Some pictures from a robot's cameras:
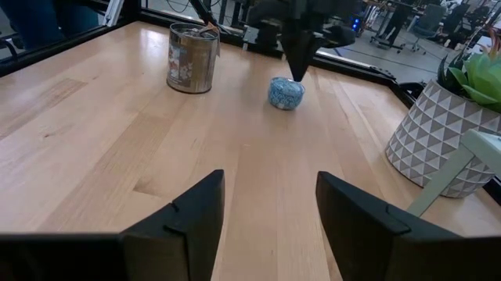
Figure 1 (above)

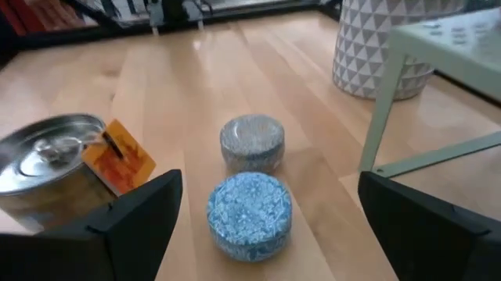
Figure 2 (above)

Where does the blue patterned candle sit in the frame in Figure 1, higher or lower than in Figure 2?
higher

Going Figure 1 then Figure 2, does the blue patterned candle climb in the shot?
no

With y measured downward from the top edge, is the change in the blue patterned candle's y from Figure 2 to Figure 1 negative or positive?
negative

